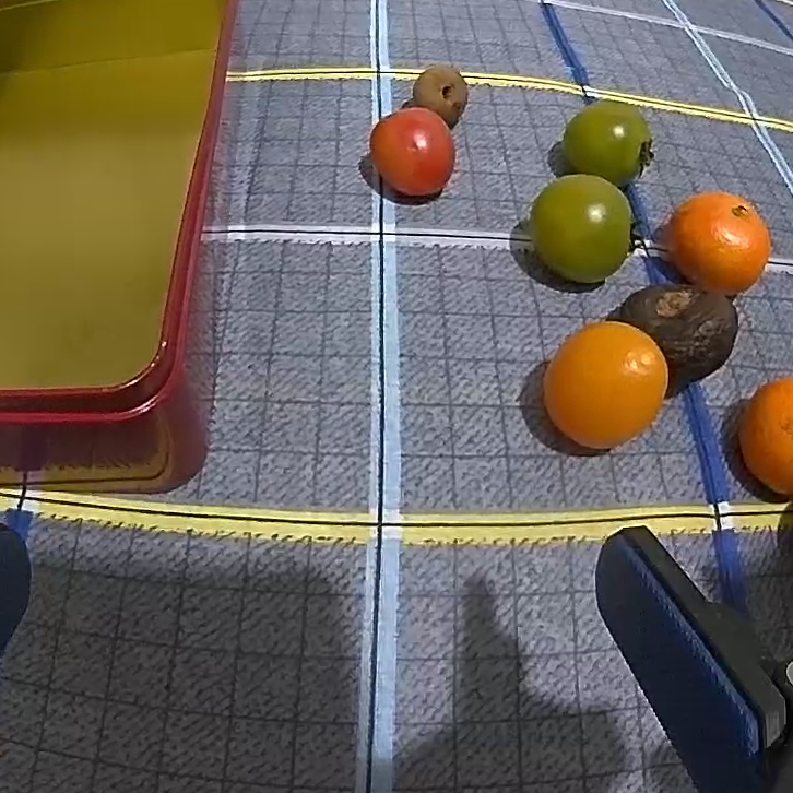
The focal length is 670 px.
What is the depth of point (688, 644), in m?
0.071
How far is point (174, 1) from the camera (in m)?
0.278
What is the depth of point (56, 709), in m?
0.144
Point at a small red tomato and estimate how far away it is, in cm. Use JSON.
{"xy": [407, 142], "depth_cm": 23.4}
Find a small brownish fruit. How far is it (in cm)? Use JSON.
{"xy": [438, 87], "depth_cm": 26.4}
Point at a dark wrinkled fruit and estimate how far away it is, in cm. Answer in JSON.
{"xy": [693, 324], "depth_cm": 17.8}
